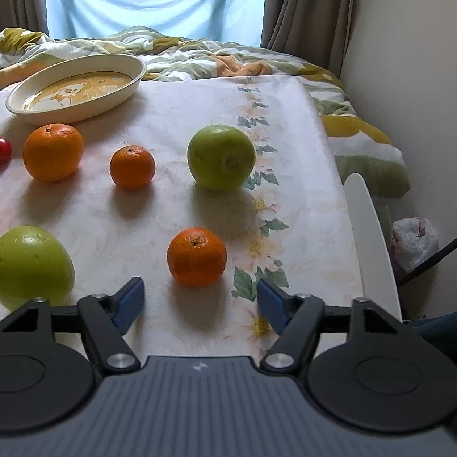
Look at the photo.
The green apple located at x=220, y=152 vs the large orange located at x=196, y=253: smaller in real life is the large orange.
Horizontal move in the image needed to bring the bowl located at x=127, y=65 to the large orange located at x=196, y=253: right.
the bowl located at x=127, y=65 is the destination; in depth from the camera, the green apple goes farther
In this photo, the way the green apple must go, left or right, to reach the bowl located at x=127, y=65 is left.
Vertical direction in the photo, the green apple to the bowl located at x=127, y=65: up.
